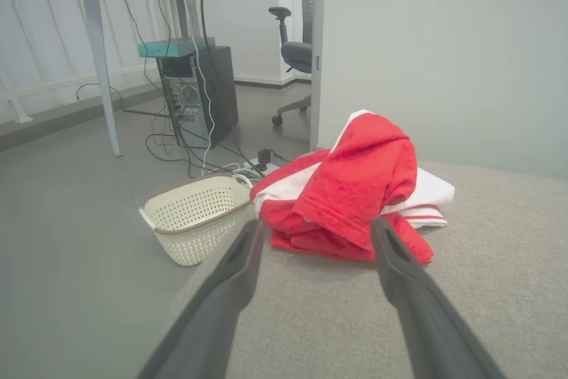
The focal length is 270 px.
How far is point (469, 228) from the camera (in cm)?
33.1
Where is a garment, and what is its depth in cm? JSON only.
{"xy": [354, 189], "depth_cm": 24.0}
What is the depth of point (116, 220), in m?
1.088
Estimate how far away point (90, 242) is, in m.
0.986
